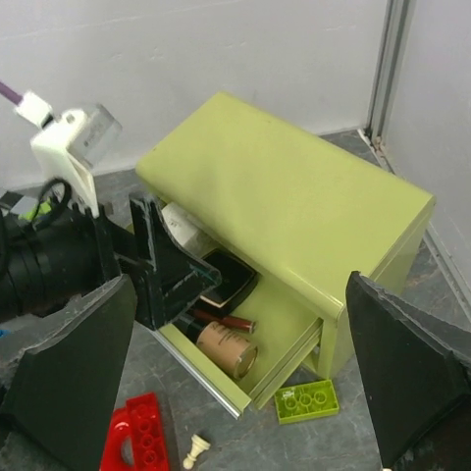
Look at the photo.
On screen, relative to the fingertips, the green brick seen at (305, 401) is lower.
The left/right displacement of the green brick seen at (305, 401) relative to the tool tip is 0.068 m right.
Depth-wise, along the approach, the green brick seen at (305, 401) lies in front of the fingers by 0.069 m.
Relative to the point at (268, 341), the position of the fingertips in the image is higher.
